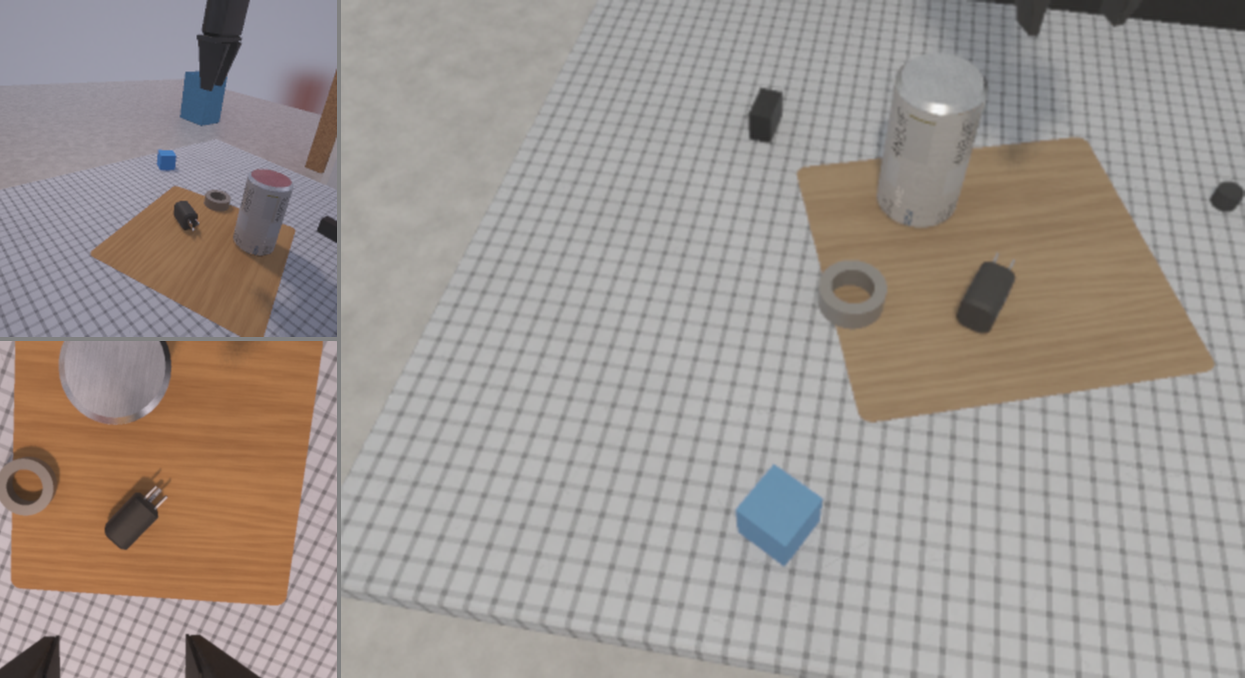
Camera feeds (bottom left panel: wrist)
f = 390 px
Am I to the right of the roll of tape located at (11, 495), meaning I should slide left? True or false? true
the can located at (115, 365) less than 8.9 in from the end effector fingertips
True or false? true
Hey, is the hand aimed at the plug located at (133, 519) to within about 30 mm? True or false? true
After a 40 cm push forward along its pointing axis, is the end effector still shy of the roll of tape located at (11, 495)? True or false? false
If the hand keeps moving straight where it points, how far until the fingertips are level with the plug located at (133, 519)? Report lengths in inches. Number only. 7.9
